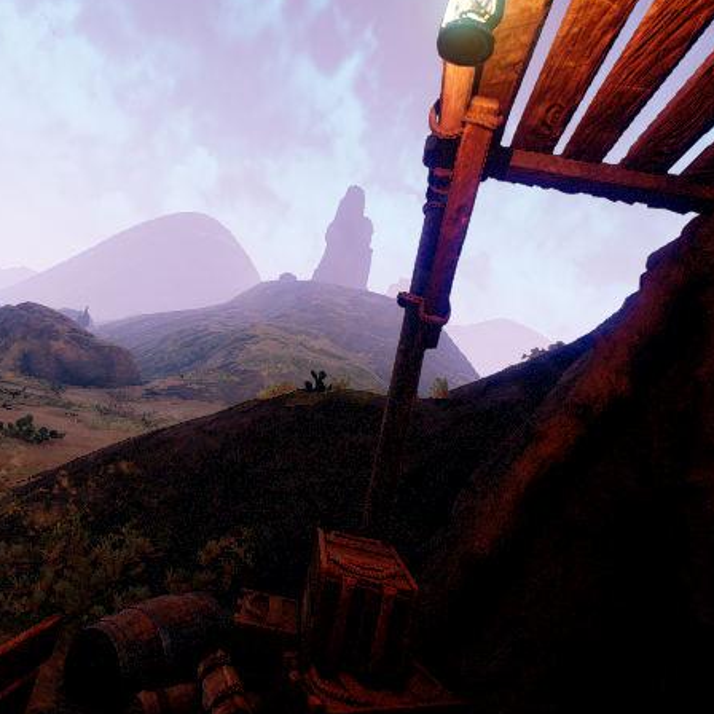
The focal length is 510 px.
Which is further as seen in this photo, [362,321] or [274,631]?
[362,321]

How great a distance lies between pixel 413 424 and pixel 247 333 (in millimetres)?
51753

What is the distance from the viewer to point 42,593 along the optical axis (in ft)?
16.6

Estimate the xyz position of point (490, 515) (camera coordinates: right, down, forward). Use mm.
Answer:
(1076, 1268, 4322)

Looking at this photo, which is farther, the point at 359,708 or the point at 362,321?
the point at 362,321

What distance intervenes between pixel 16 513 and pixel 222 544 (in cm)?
301

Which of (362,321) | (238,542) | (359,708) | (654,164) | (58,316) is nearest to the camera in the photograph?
(359,708)

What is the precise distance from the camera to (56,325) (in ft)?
116

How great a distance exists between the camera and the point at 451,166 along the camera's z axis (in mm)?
3967

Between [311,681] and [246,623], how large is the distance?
28.8 inches

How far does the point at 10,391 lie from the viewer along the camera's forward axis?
67.1 ft

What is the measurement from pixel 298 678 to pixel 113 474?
4632 mm

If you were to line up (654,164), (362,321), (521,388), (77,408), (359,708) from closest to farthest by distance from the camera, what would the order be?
(359,708) → (654,164) → (521,388) → (77,408) → (362,321)

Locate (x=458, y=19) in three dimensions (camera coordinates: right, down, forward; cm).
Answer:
(40, -134, 191)

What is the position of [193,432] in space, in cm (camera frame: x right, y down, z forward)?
(-242, 108, 761)

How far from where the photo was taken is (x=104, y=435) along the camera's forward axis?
1689 cm

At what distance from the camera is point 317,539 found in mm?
4203

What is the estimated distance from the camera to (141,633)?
373 centimetres

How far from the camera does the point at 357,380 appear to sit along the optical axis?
168 ft

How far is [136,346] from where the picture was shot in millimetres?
66689

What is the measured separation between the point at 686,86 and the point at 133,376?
39.2m

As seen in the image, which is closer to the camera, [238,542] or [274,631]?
[274,631]

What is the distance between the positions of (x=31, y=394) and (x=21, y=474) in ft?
46.1
